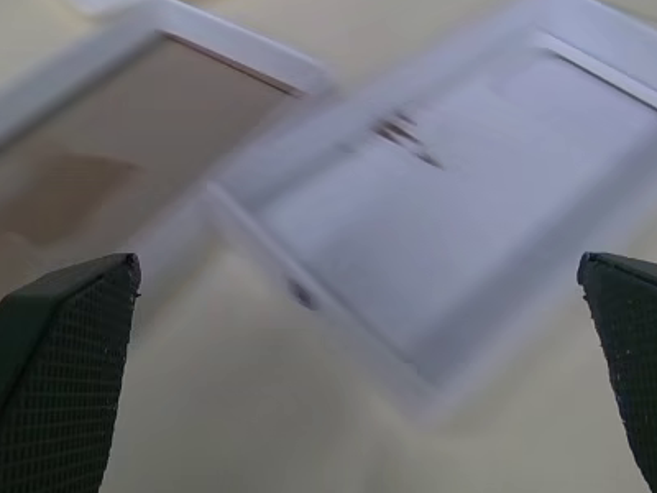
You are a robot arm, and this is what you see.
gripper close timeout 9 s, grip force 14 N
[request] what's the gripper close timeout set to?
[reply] The gripper close timeout is 9 s.
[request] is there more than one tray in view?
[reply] Yes, at least two trays are in view.
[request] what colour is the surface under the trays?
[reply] pale beige
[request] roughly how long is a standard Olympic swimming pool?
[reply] An Olympic swimming pool is 50 metres long.
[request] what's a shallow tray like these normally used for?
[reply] It's normally used for holding or sorting small items.
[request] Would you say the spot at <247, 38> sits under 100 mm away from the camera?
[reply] No.
